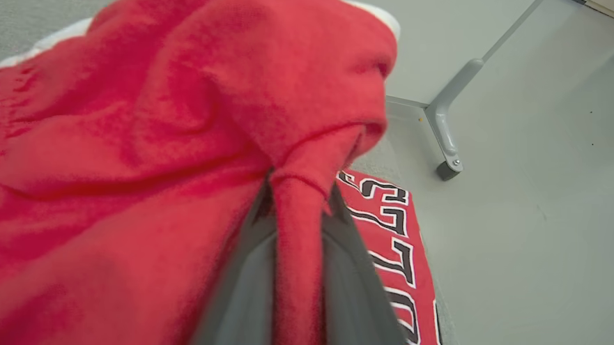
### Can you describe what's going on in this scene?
A dark gripper is up against a bunched piece of red fabric that fills much of the view. Another red piece with white, dark-edged lettering lies beneath it on a grey surface. A grey metal leg with a wheel stands on the pale floor beyond.

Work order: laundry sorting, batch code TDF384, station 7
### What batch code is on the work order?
TDF384

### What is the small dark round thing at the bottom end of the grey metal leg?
A caster wheel

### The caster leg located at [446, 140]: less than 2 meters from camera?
Yep

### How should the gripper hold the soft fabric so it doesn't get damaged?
Pinch a fold of it gently and lift slowly so it doesn't snag or stretch.

